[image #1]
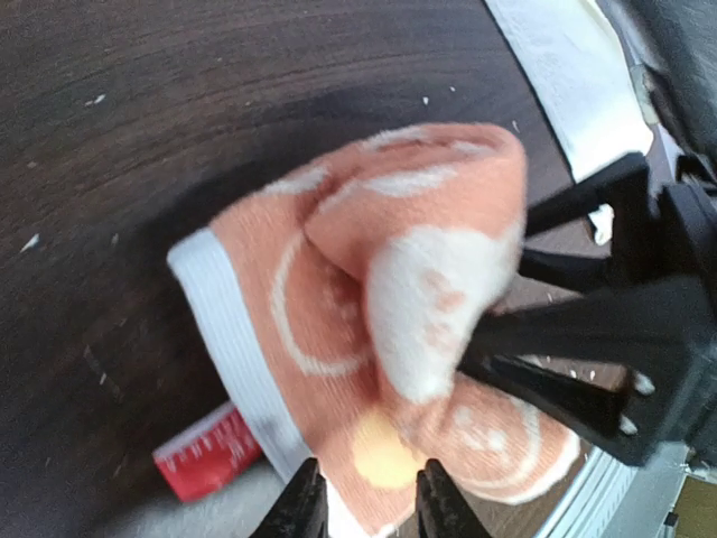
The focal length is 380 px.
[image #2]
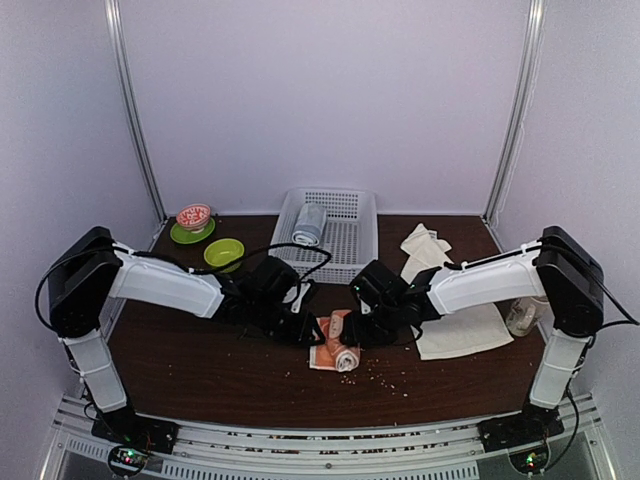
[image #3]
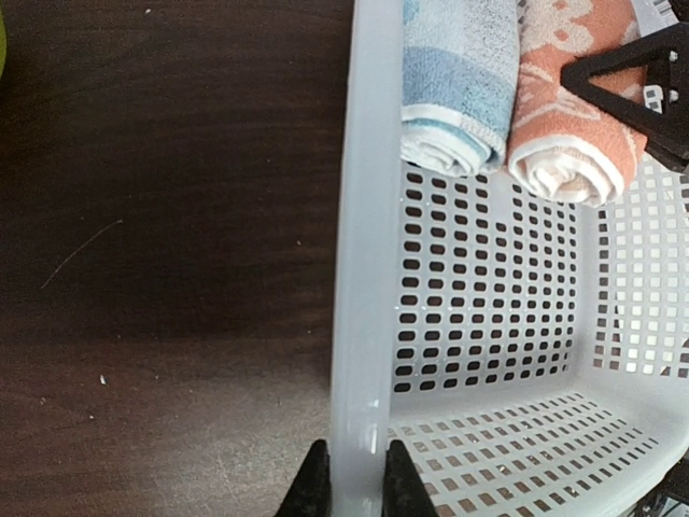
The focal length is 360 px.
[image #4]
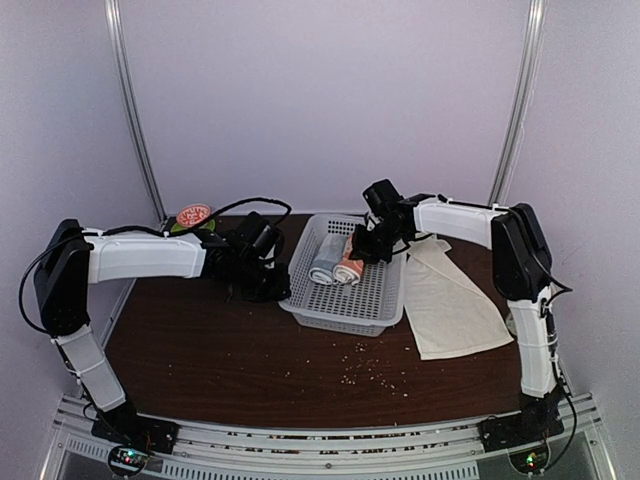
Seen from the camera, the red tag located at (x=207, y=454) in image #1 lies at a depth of 90 mm.
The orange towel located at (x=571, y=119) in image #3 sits 142 mm from the camera.
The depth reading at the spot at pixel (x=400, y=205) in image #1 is 80 mm.
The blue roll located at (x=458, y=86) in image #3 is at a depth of 134 mm.
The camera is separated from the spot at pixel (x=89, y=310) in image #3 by 139 mm.
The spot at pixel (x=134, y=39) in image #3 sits 145 mm from the camera.
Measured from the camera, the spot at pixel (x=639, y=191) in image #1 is 112 mm away.
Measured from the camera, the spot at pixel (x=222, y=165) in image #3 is 163 mm away.
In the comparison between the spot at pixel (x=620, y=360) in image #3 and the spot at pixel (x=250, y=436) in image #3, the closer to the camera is the spot at pixel (x=250, y=436) in image #3.
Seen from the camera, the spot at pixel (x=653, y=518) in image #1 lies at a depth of 410 mm.
